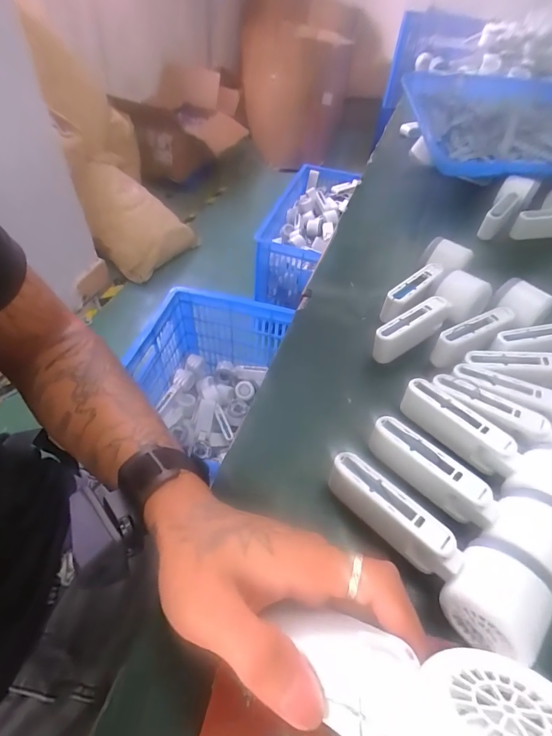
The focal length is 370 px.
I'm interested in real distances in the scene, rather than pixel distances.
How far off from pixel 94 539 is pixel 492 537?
0.894 ft

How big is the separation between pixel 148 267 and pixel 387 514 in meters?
1.495

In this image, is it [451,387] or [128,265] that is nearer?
[451,387]

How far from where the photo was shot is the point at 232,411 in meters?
1.034

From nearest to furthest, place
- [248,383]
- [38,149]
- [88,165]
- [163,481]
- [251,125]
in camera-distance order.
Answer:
[163,481], [248,383], [38,149], [88,165], [251,125]

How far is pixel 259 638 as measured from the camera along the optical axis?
0.537 feet

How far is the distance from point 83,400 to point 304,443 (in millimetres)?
200

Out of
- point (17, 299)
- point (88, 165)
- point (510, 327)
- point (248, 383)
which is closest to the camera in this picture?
point (17, 299)

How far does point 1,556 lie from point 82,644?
0.111 m

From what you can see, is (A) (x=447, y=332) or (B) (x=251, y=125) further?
(B) (x=251, y=125)

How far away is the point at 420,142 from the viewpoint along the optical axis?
0.700m

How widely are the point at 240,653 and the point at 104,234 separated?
162.1cm

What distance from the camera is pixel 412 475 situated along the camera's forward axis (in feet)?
1.053

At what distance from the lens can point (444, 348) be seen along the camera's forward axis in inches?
15.76

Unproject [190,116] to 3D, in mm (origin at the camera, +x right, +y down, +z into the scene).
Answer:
(-452, -1333, 1978)

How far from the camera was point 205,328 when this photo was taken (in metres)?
1.074

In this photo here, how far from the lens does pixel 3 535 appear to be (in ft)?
1.108

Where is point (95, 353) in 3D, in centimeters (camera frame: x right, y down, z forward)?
(-16.1, -1.3, 33.5)

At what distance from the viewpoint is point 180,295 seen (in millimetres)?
978

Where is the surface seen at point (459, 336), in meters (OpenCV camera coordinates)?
(0.195, -0.034, 0.398)

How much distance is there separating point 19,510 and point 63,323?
183mm

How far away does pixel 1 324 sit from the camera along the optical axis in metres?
0.291

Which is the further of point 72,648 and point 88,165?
point 88,165
